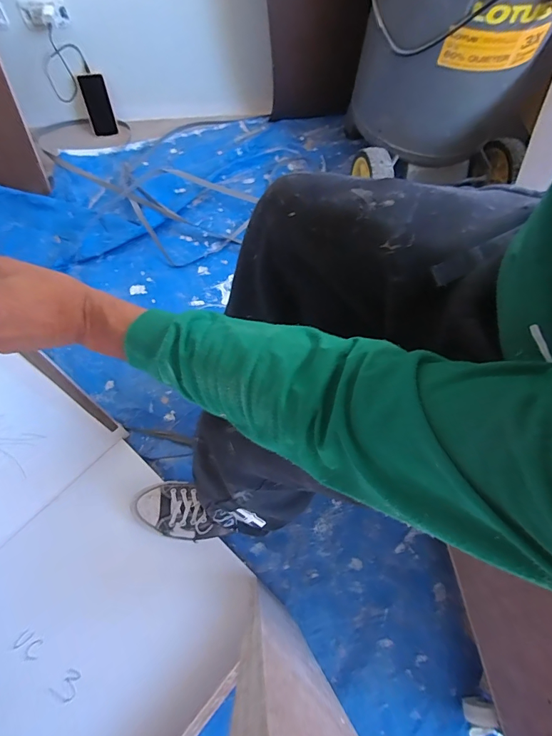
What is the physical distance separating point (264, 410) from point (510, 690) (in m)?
0.581

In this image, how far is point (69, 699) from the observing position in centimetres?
65.7

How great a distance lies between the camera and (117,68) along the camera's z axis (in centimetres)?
114.0

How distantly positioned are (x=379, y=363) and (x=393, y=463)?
0.230 ft

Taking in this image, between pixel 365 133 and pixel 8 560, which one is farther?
pixel 365 133

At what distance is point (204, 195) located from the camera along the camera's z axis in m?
1.165

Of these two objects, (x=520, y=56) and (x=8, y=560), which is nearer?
(x=8, y=560)

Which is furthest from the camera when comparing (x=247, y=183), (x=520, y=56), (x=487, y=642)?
(x=247, y=183)

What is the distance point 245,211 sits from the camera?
1170 millimetres

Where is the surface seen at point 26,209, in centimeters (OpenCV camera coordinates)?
(-66.4, -42.2, 107.6)

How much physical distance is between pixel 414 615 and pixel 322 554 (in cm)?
20.6

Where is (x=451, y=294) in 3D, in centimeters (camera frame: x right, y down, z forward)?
(19.2, -8.1, 44.2)

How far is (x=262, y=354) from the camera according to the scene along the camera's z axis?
0.325m

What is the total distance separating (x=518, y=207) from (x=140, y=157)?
1.122 meters

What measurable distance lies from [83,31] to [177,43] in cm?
24.6

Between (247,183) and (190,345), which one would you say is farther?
(247,183)

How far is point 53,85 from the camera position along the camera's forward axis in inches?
43.45

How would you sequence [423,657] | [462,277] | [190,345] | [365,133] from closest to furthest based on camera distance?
[190,345]
[462,277]
[423,657]
[365,133]

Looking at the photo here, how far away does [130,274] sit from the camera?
105.7cm

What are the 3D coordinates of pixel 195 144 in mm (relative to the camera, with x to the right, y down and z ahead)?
(-250, -690, 1248)

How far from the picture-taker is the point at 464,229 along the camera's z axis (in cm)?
45.3

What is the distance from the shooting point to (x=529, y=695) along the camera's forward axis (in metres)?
0.532

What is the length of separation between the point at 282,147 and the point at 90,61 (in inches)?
22.39
